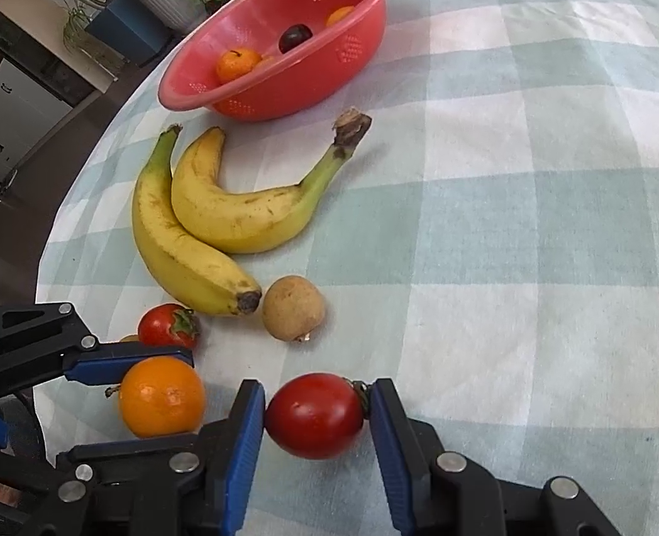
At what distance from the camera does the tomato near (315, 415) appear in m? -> 0.105 meters
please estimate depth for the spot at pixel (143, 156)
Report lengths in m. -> 0.341 meters
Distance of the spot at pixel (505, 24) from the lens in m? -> 0.201 meters
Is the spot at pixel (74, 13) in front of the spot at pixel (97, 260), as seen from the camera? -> No
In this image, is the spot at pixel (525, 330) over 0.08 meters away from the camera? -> Yes
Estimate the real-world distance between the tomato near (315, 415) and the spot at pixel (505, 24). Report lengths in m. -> 0.258 meters
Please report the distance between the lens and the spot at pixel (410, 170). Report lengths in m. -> 0.185 meters
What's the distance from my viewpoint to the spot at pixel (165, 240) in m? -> 0.202 meters
